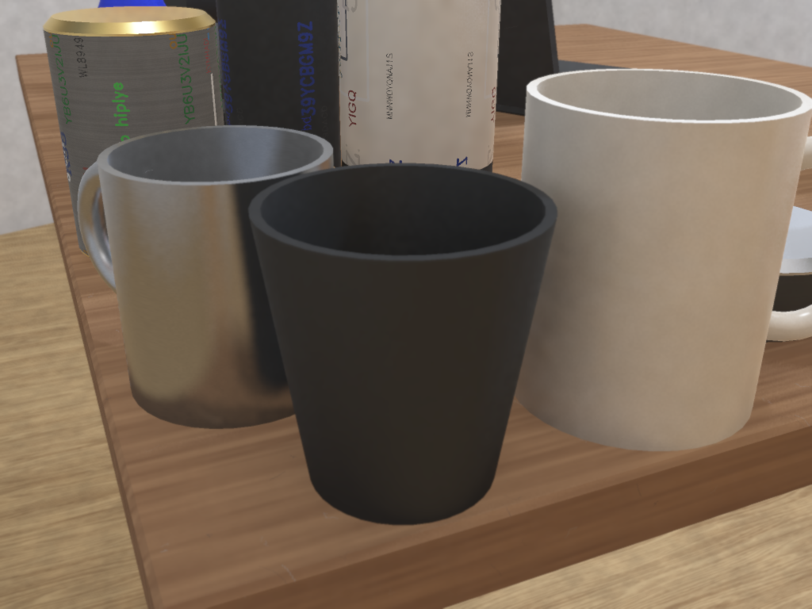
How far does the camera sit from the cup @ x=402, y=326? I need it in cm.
Looks like 19.9 centimeters.

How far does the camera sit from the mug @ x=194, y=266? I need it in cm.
Looks like 25.5 centimeters.

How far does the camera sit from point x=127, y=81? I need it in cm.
Looks like 36.0 centimeters.

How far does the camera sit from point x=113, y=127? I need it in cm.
Looks like 36.8 centimeters.

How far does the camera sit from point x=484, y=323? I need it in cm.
Looks like 20.6 centimeters.

